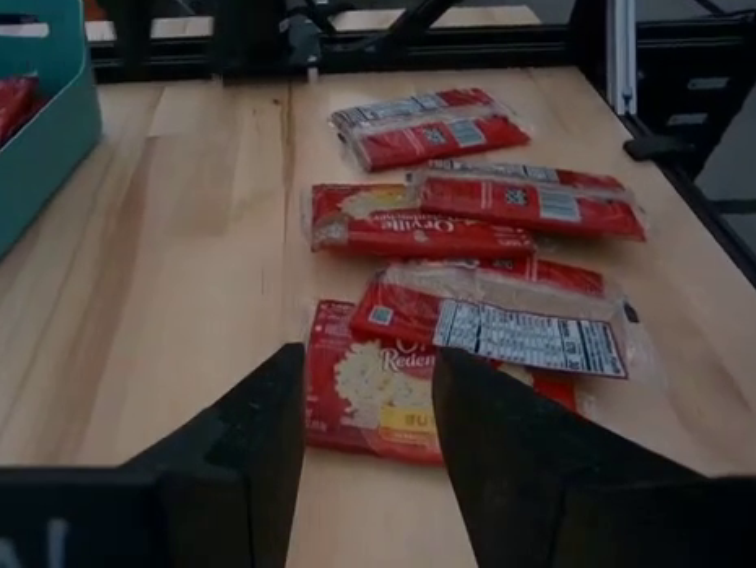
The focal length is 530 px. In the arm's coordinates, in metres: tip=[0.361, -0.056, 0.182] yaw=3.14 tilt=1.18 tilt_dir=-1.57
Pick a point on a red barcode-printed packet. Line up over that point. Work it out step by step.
Red barcode-printed packet: at (369, 406)
Going straight down, the gripper lands: below the picture
Offset right in the picture ~ 0.010 m
Offset up in the picture ~ 0.102 m
Picture right, in the arm's axes = (cos(yaw), sin(yaw)) = (cos(3.14), sin(3.14)) = (-1.000, 0.002)
Picture up, in the arm's axes = (-sin(yaw), cos(yaw)) = (-0.002, -1.000)
Move = offset right * picture right + offset up * picture up = 0.010 * (-1.000, 0.002) + 0.102 * (-0.002, -1.000) = (-0.010, -0.102) m
Goal = tip + move = (0.361, -0.056) + (-0.010, -0.102) = (0.351, -0.158) m
Distance to move = sqrt((-0.010)**2 + (-0.102)**2) = 0.102 m
Lined up to begin with (within 0.02 m)? 0.102 >= 0.02, so no
